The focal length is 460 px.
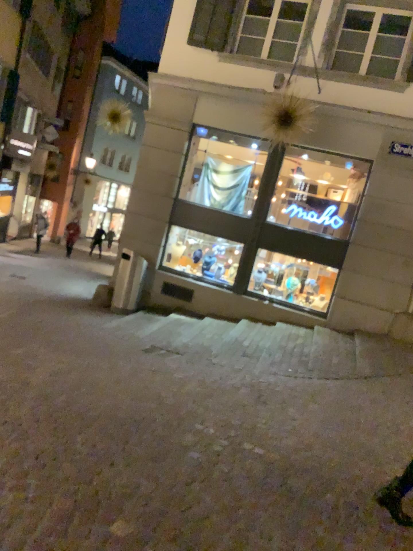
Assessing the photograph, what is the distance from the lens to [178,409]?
381 cm

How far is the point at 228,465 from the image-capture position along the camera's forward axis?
292cm

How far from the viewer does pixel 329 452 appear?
339 centimetres

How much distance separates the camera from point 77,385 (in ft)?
13.0

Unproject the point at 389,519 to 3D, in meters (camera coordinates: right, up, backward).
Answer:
(1.01, -1.38, -2.55)

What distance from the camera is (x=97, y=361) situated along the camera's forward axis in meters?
4.77

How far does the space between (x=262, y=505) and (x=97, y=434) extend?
1182mm

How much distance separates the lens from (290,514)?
8.11 feet

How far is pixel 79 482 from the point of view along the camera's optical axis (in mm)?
2434

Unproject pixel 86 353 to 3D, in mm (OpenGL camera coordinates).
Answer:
(-1295, -903, -4996)

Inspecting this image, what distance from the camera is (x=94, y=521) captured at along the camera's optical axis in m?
2.14

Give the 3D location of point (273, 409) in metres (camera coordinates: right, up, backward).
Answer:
(0.61, -1.26, -4.18)

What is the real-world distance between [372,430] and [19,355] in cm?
331

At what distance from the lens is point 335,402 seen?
15.2 ft

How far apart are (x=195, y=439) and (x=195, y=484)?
2.12 feet
